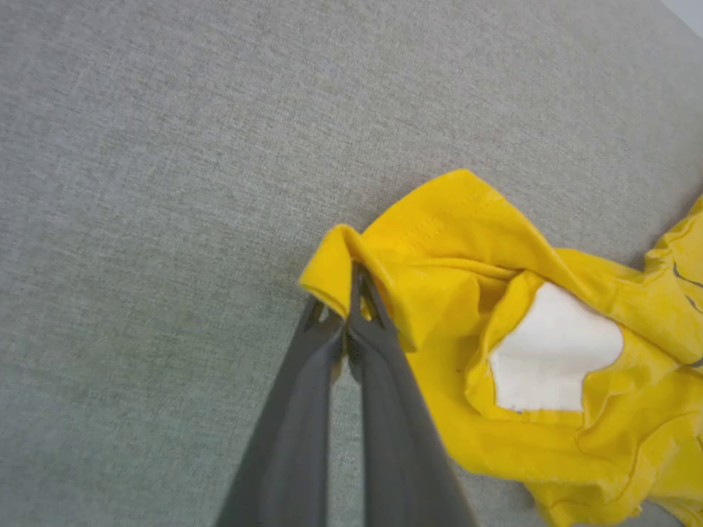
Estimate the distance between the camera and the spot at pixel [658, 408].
184 mm or so.

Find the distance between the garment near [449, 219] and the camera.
Somewhere near 138 mm.

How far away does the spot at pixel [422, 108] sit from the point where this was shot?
Estimated at 159 mm.

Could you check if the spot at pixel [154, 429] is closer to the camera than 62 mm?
no

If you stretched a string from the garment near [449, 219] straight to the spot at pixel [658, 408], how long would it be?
Roughly 155 mm in a straight line.

